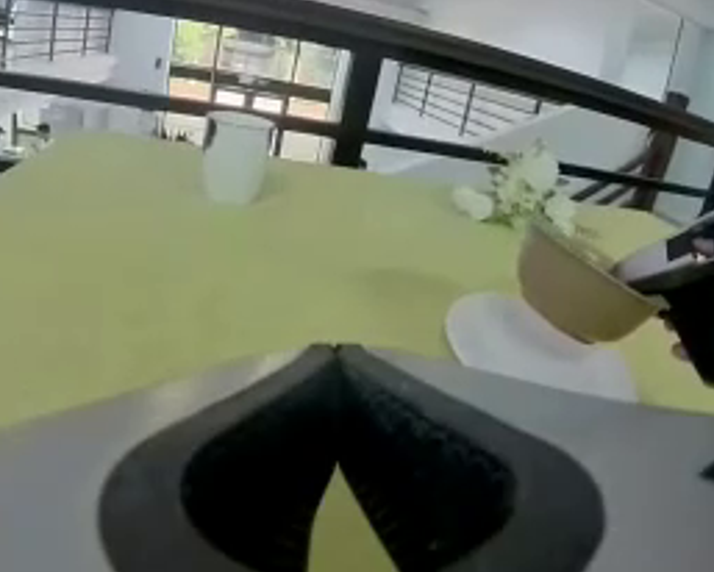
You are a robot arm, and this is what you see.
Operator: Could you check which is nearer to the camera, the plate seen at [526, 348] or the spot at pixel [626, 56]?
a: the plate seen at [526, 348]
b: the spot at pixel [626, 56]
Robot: a
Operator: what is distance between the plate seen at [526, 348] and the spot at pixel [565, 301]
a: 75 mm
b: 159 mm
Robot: a
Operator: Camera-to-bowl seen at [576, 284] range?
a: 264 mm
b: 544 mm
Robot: a
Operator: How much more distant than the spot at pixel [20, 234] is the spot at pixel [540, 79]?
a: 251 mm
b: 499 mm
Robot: b
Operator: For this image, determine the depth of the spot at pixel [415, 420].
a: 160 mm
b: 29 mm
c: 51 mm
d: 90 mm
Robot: d
